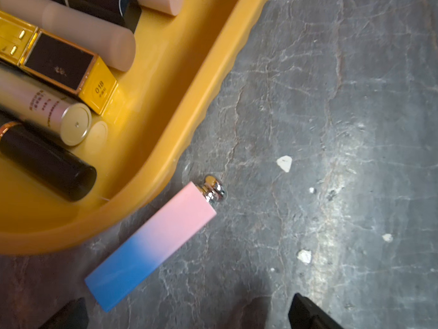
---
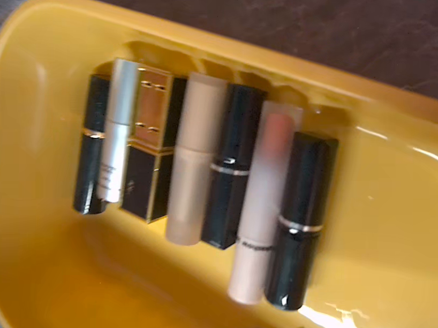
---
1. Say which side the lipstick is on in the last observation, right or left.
right
